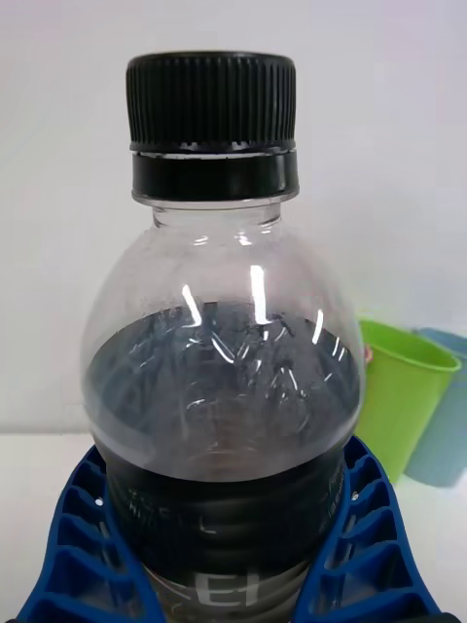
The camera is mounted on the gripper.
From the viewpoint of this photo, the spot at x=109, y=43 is 37.8cm away.
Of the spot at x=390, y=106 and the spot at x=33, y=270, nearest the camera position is the spot at x=33, y=270.
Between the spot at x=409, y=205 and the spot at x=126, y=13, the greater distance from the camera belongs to the spot at x=409, y=205.
